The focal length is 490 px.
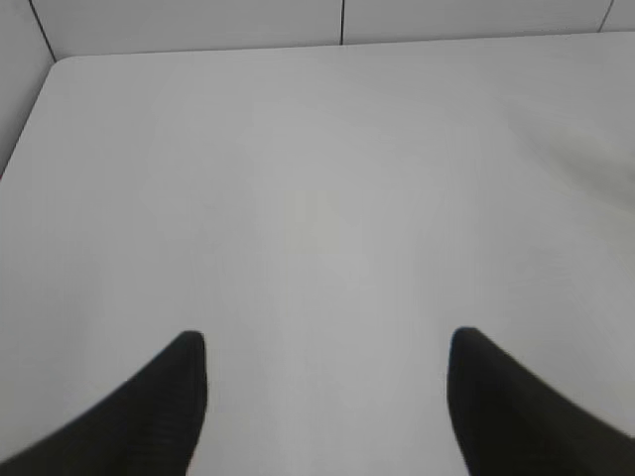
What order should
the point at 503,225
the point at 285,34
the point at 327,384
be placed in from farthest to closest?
1. the point at 285,34
2. the point at 503,225
3. the point at 327,384

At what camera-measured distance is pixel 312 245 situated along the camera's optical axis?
0.429 m

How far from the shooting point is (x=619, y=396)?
337mm

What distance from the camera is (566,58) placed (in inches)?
25.10

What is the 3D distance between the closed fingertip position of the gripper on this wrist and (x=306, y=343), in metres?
0.252

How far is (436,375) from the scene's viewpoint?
0.348 meters

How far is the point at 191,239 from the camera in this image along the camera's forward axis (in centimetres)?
43.4

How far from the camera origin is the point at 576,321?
0.377 meters

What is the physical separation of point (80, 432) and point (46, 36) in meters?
0.670

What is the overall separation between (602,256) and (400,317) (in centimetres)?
18.8

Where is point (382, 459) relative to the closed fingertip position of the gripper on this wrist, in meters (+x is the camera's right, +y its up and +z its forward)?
(0.038, -0.115, 0.191)

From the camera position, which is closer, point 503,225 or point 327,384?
point 327,384

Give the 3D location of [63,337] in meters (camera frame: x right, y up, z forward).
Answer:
(-0.190, -0.087, 0.370)

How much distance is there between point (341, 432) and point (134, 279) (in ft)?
0.683

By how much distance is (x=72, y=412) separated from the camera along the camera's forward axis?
0.332 metres

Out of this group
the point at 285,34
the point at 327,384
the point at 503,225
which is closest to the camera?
the point at 327,384

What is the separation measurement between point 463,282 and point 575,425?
334mm

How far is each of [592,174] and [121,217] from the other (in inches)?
18.00

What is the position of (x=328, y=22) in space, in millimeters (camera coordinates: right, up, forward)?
(15, 262, 642)

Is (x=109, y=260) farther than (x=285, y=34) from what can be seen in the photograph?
No

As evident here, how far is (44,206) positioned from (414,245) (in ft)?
1.131

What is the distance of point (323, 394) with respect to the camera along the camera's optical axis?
339 millimetres

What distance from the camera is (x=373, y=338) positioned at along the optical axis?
36.7 centimetres

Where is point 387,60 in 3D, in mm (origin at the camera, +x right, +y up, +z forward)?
(91, 210, 638)

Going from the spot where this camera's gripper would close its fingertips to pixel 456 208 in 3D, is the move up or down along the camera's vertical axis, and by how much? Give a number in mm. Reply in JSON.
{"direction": "up", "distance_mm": 48}

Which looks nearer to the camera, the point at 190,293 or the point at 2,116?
the point at 190,293

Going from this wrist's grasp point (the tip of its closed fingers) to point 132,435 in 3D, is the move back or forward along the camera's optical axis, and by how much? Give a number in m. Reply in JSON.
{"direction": "back", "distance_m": 0.042}
